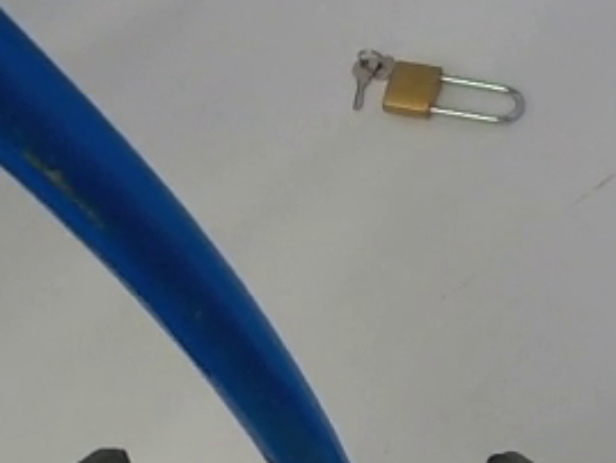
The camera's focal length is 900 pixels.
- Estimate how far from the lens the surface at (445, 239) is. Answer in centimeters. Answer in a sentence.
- The surface at (445, 239) lies at roughly 45.9 cm from the camera.
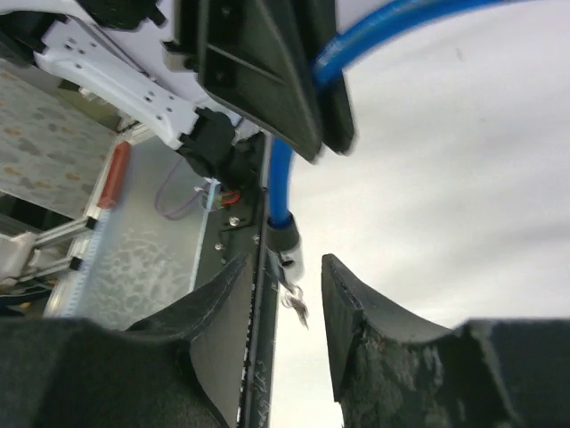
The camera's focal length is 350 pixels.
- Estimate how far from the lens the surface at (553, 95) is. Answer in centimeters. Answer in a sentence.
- The surface at (553, 95) lies at roughly 40.2 cm from the camera.
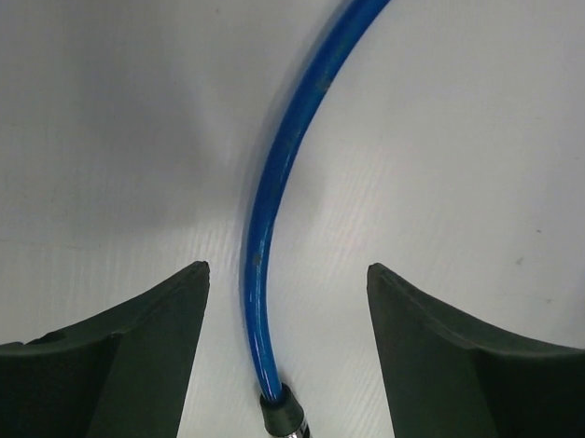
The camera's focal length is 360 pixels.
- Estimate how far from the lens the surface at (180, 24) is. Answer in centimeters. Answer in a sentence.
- The surface at (180, 24) lies at roughly 13.9 cm from the camera.
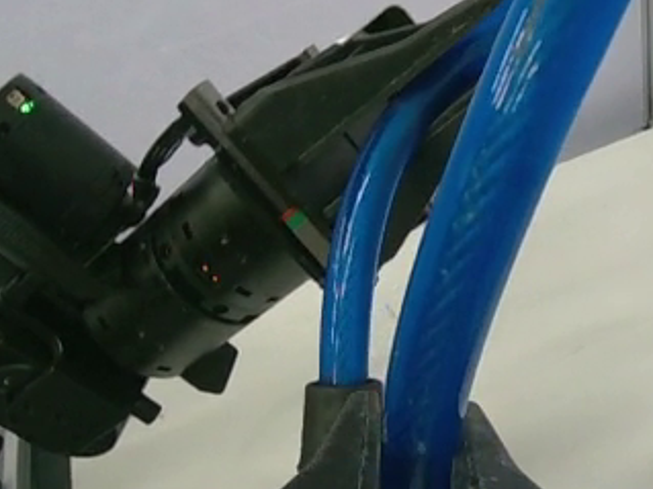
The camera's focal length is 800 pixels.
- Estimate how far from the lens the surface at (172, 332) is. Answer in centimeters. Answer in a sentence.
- The surface at (172, 332) lies at roughly 30.9 cm from the camera.
